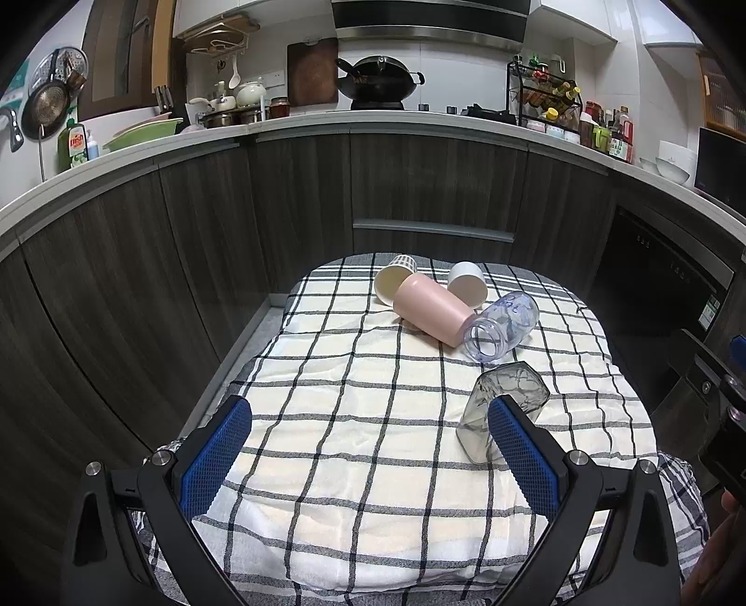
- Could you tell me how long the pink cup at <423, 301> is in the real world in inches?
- About 4.4 in.
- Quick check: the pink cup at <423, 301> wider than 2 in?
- Yes.
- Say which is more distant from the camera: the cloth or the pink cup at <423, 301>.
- The pink cup.
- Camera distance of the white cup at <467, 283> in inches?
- About 17.3 in.
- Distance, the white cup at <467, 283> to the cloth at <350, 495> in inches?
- About 13.8 in.
